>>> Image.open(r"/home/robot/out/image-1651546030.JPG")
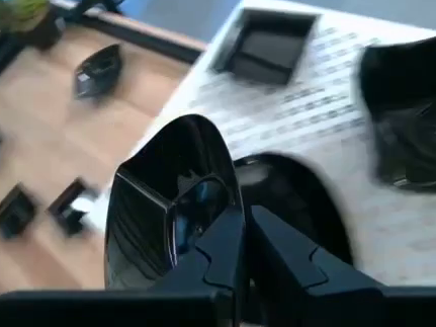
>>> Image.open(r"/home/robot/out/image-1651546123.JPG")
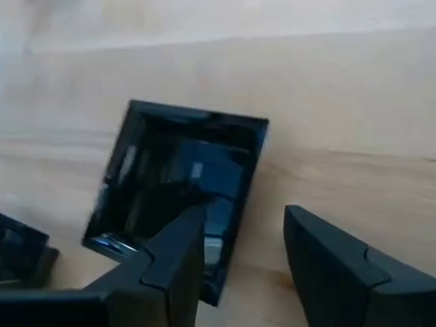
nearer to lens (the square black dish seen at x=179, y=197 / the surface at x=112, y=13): the square black dish seen at x=179, y=197
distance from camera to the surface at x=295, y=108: 0.125 metres
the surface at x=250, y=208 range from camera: 0.123 metres
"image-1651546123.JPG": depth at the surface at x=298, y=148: 0.121 metres
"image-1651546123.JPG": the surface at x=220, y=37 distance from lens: 0.147 metres
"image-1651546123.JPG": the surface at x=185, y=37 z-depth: 0.156 metres
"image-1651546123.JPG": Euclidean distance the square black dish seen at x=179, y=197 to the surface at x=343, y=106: 0.070 metres
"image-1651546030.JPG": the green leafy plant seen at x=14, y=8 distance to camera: 0.551 metres
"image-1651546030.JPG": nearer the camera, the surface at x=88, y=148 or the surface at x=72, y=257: the surface at x=72, y=257
